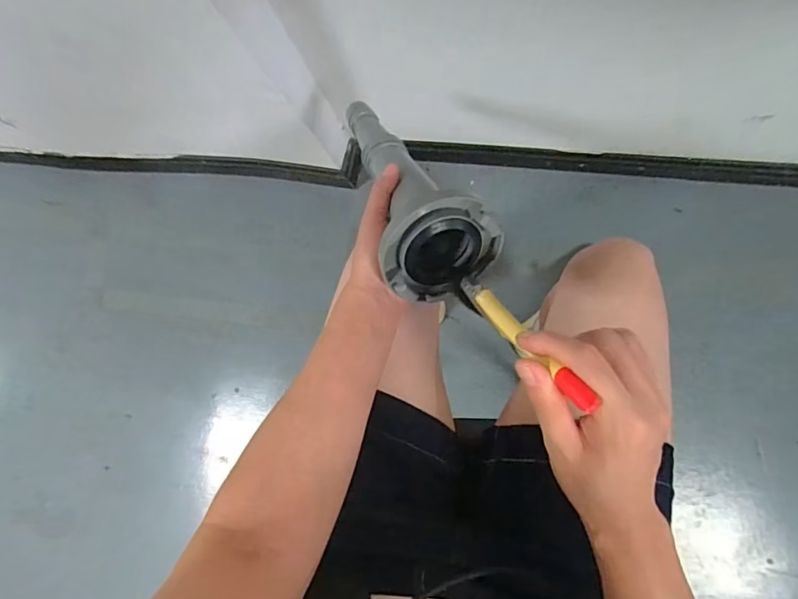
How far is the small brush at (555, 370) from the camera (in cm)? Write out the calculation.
Edges: (462, 280), (597, 410)
True size across the view ≈ 12.1 cm
Size in the image = √((597 − 462)² + (410 − 280)²) = 187 px
Focal length ≈ 500 px
Distance from the camera = focal length × true size / size in the image = 500 × 12.1 / 187 = 32.4 cm
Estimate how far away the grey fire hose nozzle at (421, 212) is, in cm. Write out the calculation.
Edges: (346, 116), (501, 250)
True size across the view ≈ 20.7 cm
Size in the image = √((501 − 346)² + (250 − 116)²) = 205 px
Distance from the camera = focal length × true size / size in the image = 500 × 20.7 / 205 = 50.5 cm
